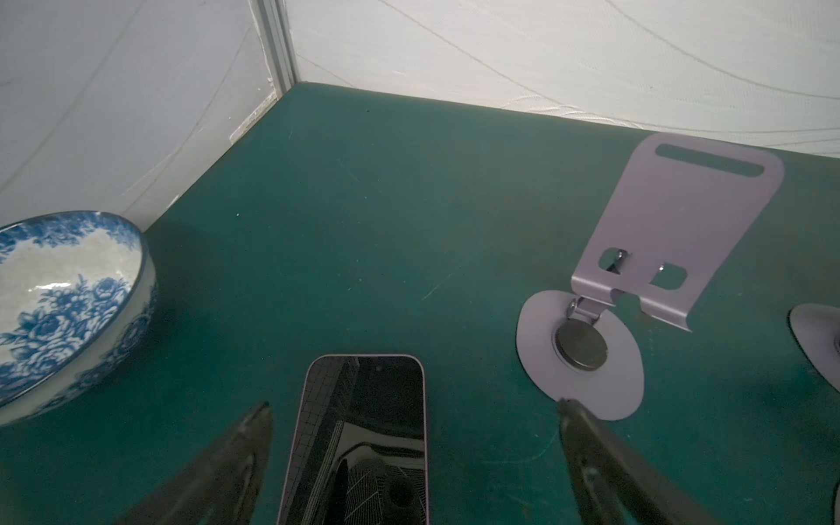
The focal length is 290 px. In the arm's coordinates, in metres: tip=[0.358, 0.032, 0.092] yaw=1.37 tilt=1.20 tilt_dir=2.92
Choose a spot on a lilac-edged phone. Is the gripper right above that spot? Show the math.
Lilac-edged phone: pixel (363, 436)
Spot straight below the gripper: (409, 462)
Gap right in the image ≈ -0.026 m
Gap up in the image ≈ 0.011 m
Image right, in the arm's axes = (cos(yaw), sin(yaw)) = (cos(1.37), sin(1.37)) = (0.199, 0.980)
Image up, in the arm's axes = (-sin(yaw), cos(yaw)) = (-0.980, 0.199)
Move = gap right × image right + gap up × image up = -0.026 × (0.199, 0.980) + 0.011 × (-0.980, 0.199) = (-0.016, -0.023) m
Target = tip + move = (0.358, 0.032) + (-0.016, -0.023) = (0.342, 0.009) m
Distance to move = √((-0.016)² + (-0.023)²) = 0.028 m
Lined up (within 0.02 m)? 0.028 ≥ 0.02, so no
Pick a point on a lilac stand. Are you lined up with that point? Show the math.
Lilac stand: pixel (635, 272)
Spot straight below the gripper: (409, 462)
Gap right in the image ≈ 0.119 m
Gap up in the image ≈ 0.071 m
Image right, in the arm's axes = (cos(yaw), sin(yaw)) = (cos(1.37), sin(1.37)) = (0.199, 0.980)
Image up, in the arm's axes = (-sin(yaw), cos(yaw)) = (-0.980, 0.199)
Move = gap right × image right + gap up × image up = 0.119 × (0.199, 0.980) + 0.071 × (-0.980, 0.199) = (-0.046, 0.131) m
Target = tip + move = (0.358, 0.032) + (-0.046, 0.131) = (0.312, 0.163) m
Distance to move = √((-0.046)² + 0.131²) = 0.139 m
Lined up (within 0.02 m)? 0.139 ≥ 0.02, so no
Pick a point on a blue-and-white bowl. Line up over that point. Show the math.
Blue-and-white bowl: pixel (68, 295)
Spot straight below the gripper: (409, 462)
Gap right in the image ≈ -0.229 m
Gap up in the image ≈ 0.086 m
Image right, in the arm's axes = (cos(yaw), sin(yaw)) = (cos(1.37), sin(1.37)) = (0.199, 0.980)
Image up, in the arm's axes = (-sin(yaw), cos(yaw)) = (-0.980, 0.199)
Move = gap right × image right + gap up × image up = -0.229 × (0.199, 0.980) + 0.086 × (-0.980, 0.199) = (-0.130, -0.207) m
Target = tip + move = (0.358, 0.032) + (-0.130, -0.207) = (0.228, -0.175) m
Distance to move = √((-0.130)² + (-0.207)²) = 0.244 m
Already lined up (within 0.02 m)? 0.244 ≥ 0.02, so no
